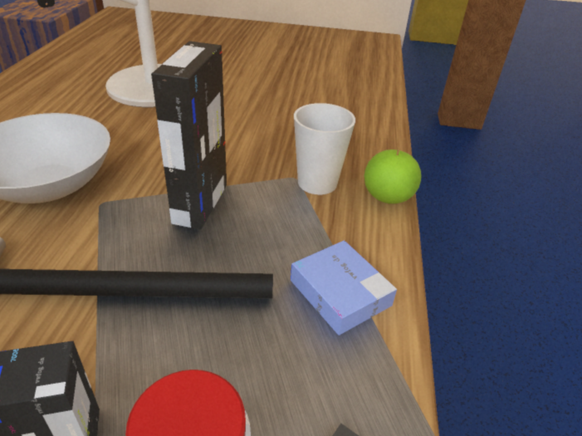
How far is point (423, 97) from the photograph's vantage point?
8.062 feet

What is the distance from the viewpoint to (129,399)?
389mm

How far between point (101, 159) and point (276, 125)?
29.0 cm

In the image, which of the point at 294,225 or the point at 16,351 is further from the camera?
the point at 294,225

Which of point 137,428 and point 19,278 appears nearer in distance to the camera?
point 137,428

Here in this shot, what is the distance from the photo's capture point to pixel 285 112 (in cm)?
79.4

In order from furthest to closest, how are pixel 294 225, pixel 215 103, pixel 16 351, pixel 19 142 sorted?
1. pixel 19 142
2. pixel 294 225
3. pixel 215 103
4. pixel 16 351

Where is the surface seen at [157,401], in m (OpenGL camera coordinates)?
(-0.081, -0.111, -0.289)

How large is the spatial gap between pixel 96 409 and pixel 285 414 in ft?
0.487

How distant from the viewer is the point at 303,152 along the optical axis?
582 mm

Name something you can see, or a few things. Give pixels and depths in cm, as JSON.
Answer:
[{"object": "box", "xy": [192, 130], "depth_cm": 47.0}, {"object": "cup", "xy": [321, 146], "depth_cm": 56.3}]

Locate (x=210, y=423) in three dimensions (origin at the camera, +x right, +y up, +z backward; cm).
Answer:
(-4.7, -12.1, -28.1)

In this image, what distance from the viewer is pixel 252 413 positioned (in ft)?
1.269

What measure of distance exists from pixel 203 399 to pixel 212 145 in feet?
1.038

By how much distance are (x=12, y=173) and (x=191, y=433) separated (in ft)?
1.605

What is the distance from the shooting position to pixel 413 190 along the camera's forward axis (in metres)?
0.585

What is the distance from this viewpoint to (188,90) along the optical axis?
0.442 meters

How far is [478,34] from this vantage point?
1.951m
